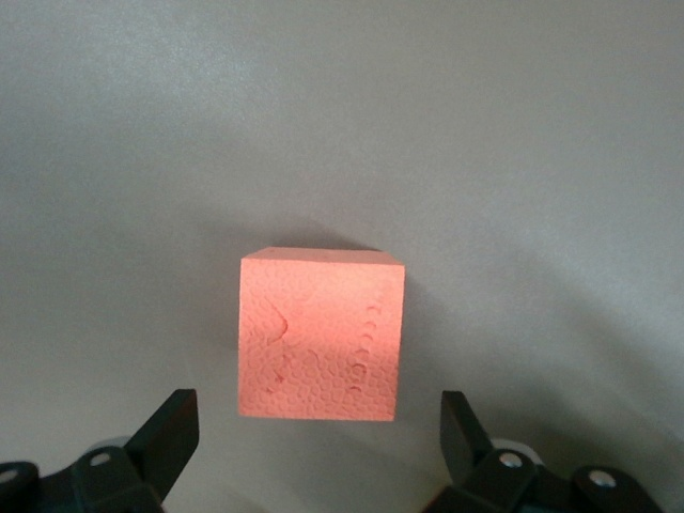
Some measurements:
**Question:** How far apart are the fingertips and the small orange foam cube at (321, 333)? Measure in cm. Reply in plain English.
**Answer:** My estimate: 3.8 centimeters.

